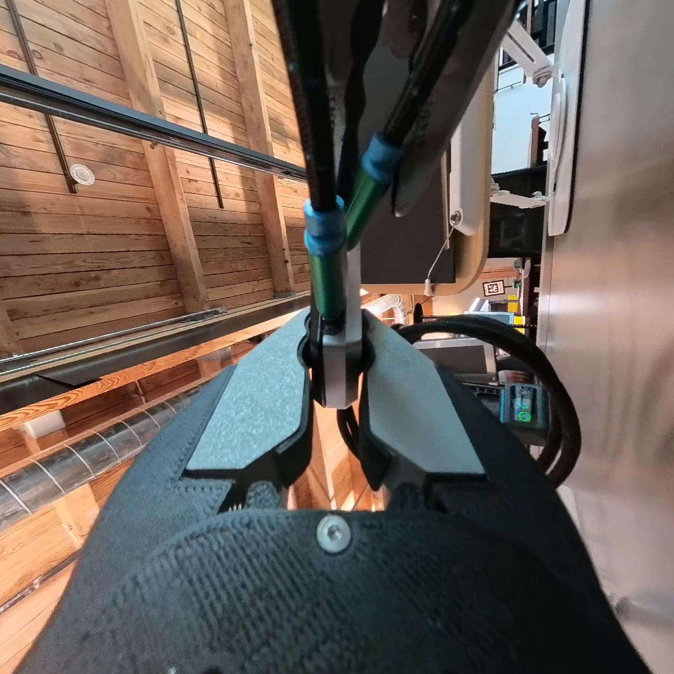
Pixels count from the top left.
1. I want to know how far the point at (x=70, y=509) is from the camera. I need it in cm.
176.0 cm
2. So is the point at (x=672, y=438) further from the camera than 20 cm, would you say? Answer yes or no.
no
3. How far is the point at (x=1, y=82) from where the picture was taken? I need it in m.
1.410 m
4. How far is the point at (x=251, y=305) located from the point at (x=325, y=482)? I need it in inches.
112.9 in
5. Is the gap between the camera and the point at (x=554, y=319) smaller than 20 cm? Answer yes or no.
no
